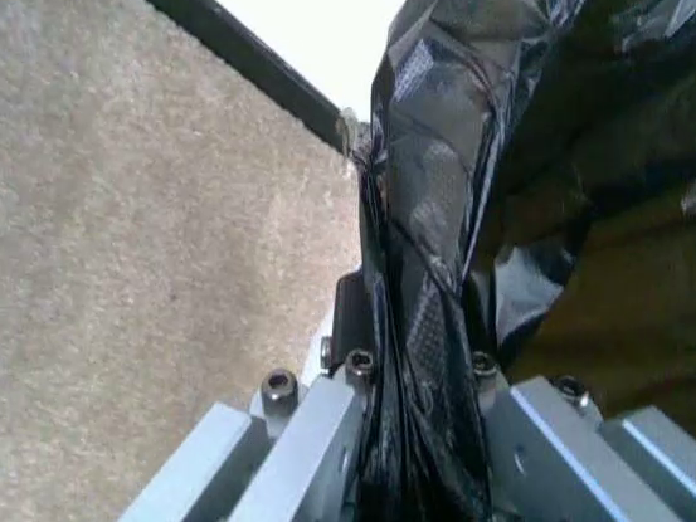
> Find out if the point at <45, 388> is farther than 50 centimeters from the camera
no
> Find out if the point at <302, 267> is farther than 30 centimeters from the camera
yes
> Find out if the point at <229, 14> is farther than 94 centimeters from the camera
no
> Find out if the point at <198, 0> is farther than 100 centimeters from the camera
no
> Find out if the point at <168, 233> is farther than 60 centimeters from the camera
no
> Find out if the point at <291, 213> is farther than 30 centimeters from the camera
yes
